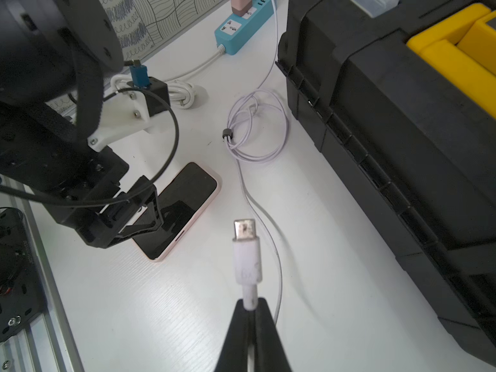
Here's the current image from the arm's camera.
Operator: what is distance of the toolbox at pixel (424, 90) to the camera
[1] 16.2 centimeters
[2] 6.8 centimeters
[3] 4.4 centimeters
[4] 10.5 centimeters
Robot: 1
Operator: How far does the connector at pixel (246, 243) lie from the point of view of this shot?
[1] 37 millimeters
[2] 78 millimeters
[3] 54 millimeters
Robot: 2
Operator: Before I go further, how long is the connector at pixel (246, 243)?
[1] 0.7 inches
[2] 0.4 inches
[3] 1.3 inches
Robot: 3
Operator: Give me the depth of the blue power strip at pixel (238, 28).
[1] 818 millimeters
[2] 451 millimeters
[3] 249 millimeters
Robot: 2
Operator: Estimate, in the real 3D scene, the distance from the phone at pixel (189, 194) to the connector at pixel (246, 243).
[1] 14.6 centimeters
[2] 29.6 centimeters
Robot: 2
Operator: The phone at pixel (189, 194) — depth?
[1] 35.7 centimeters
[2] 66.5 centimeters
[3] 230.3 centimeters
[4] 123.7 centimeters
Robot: 1
